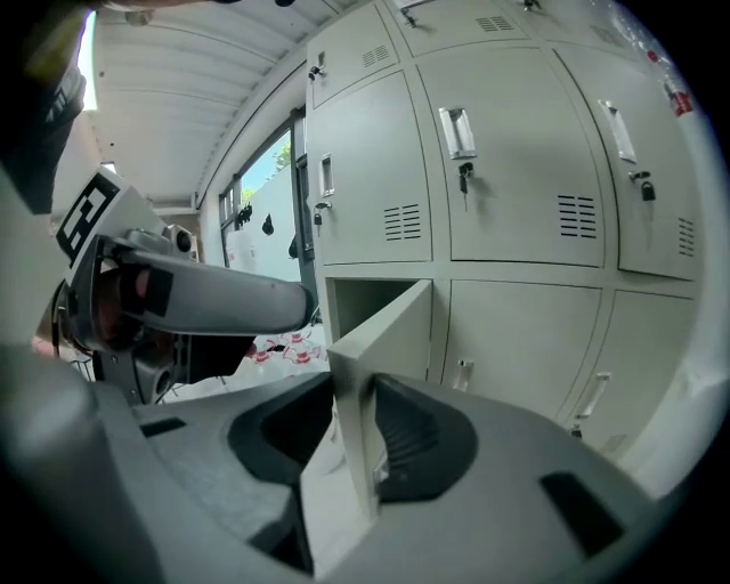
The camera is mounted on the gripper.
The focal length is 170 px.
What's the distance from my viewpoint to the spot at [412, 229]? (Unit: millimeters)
286 mm
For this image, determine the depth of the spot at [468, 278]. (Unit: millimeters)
250 mm
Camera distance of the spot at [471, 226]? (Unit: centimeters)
22.9 cm
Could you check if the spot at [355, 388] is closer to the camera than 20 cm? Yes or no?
yes
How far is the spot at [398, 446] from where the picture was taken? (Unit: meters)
0.082 m
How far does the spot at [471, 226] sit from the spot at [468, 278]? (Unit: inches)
3.3 in
